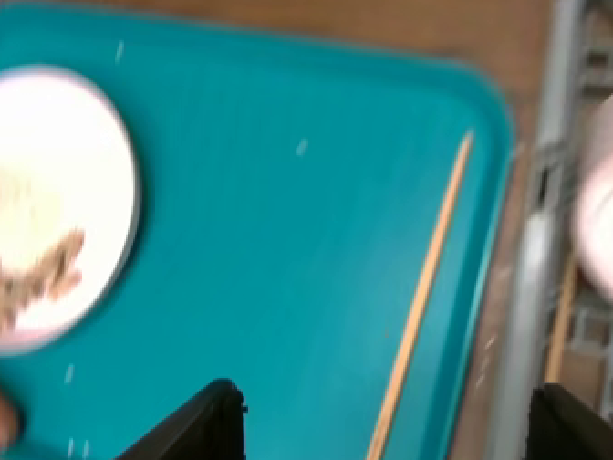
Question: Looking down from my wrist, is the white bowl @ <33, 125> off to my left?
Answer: Yes

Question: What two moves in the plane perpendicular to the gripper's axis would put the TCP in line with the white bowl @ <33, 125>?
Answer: Left 0.252 metres, then down 0.057 metres

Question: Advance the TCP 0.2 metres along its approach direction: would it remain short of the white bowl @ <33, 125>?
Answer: Yes

